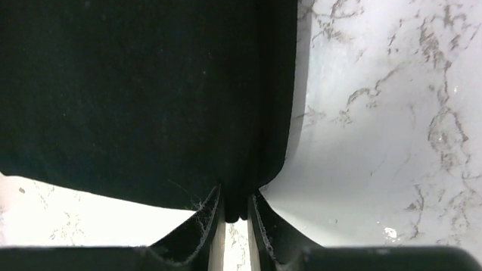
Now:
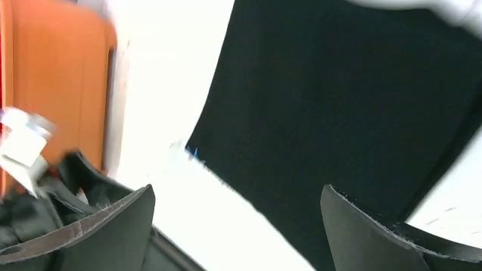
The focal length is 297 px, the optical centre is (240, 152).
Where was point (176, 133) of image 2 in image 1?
out of view
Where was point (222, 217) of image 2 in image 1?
hidden
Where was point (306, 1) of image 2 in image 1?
out of view
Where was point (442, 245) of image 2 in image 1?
on the gripper
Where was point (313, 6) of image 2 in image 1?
out of view
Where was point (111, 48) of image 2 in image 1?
out of view
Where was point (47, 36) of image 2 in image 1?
out of view
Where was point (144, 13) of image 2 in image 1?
out of view
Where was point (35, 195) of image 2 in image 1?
out of view
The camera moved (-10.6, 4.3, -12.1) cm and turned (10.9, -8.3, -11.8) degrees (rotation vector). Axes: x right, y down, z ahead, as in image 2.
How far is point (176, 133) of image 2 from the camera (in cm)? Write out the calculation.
In image 1: out of view, so can't triangulate
Estimated depth ≈ 44.0 cm
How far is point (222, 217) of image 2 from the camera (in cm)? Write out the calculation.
In image 1: hidden, so can't triangulate
Estimated depth ≈ 39.4 cm
